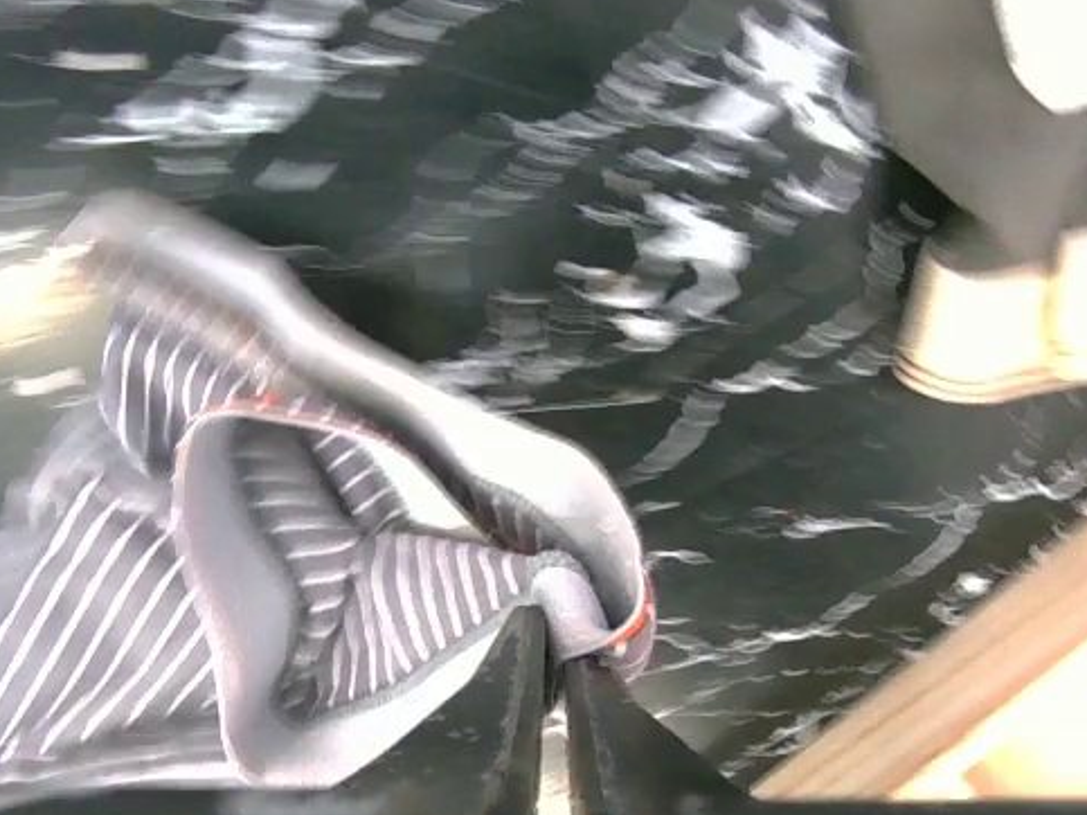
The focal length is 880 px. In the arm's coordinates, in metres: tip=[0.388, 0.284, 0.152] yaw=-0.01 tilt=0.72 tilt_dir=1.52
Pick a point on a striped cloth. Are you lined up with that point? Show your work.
Striped cloth: at (307, 608)
Going straight down, the gripper lands at: (542, 532)
Gap right in the image ≈ -0.060 m
Gap up in the image ≈ -0.012 m
Image right, in the arm's axes = (cos(yaw), sin(yaw)) = (cos(-0.01), sin(-0.01)) = (1.000, -0.010)
Image up, in the arm's axes = (-sin(yaw), cos(yaw)) = (0.010, 1.000)
Move = gap right * image right + gap up * image up = -0.060 * (1.000, -0.010) + (-0.012) * (0.010, 1.000) = (-0.060, -0.011) m
Target = tip + move = (0.388, 0.284) + (-0.060, -0.011) = (0.328, 0.273) m
Distance to move = sqrt((-0.060)^2 + (-0.011)^2) = 0.061 m
Lined up (within 0.02 m)? 0.061 >= 0.02, so no
